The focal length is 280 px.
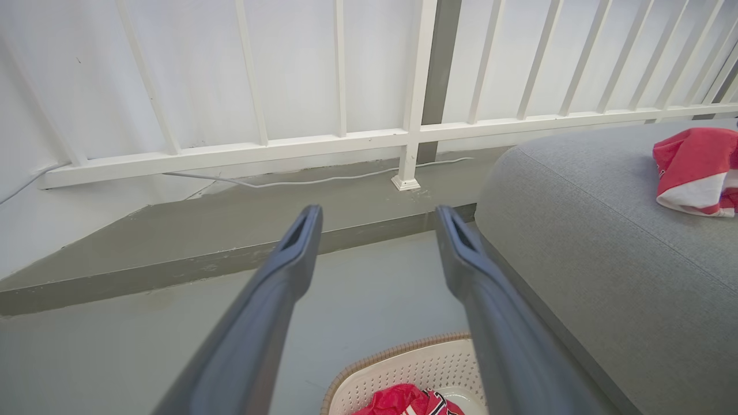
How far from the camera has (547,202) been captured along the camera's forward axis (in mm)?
481

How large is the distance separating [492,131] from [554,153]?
1.154 ft

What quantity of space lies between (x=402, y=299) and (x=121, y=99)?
2.588 feet

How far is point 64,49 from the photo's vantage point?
50.5 centimetres

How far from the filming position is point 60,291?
0.549 meters

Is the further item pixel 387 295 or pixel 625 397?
pixel 387 295

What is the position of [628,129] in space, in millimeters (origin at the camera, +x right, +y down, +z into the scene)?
(547, -145, 570)

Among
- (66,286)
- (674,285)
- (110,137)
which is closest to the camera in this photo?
(674,285)

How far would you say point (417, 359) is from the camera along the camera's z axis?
42.1 cm

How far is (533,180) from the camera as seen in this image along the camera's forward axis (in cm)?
51.2

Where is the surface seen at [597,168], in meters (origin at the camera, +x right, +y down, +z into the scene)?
(0.383, -0.051, 0.459)

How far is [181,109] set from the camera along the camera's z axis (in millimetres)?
753

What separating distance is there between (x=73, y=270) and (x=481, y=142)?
1254 mm

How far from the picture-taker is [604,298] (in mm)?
398

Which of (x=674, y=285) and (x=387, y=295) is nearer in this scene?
(x=674, y=285)

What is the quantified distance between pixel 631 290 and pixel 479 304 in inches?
17.66

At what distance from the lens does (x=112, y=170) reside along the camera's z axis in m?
0.575

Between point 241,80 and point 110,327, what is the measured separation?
656 mm

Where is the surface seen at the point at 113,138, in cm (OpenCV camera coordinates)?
(-58.7, -14.0, 63.1)

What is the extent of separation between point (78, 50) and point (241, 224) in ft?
1.575

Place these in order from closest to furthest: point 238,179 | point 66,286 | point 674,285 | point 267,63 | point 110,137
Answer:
point 674,285 < point 66,286 < point 110,137 < point 267,63 < point 238,179

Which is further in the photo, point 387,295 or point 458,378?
point 387,295

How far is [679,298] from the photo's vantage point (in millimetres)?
319
